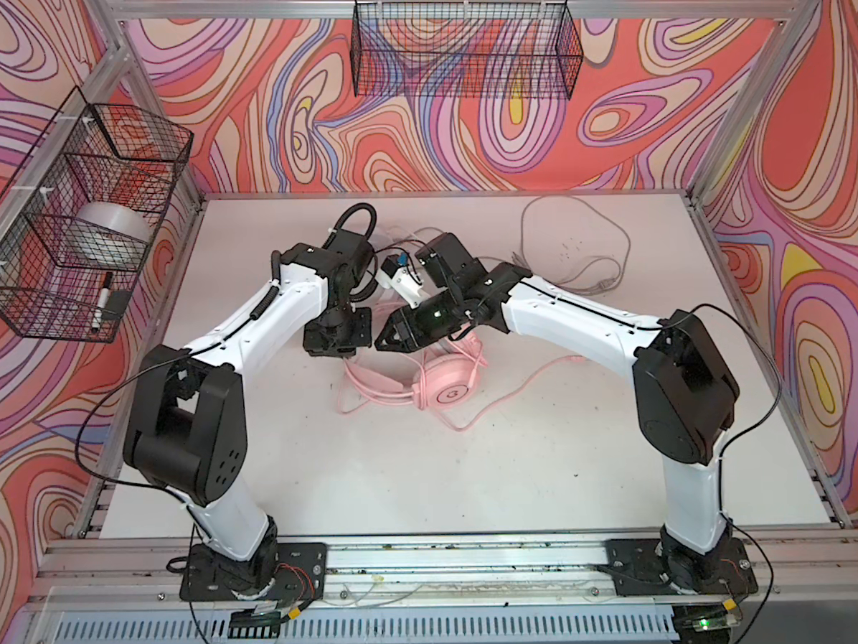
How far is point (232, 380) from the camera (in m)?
0.460
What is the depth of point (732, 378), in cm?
53.6
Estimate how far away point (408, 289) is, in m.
0.802
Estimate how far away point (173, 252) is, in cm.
117.9
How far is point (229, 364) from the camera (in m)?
0.479
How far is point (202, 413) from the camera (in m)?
0.454
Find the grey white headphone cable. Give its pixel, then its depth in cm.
(628, 251), 114.1 cm
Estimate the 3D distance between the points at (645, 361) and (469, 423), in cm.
45.3
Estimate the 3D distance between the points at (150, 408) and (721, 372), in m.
0.548
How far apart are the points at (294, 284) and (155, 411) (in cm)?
18.8
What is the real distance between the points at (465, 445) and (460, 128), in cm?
65.6
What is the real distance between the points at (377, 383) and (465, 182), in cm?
61.4
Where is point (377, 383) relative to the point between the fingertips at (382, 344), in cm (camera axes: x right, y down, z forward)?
-0.3, 5.3, -4.1
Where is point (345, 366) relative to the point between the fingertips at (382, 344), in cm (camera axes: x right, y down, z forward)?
-5.6, 3.1, -2.0
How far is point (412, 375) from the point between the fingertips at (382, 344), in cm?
7.3
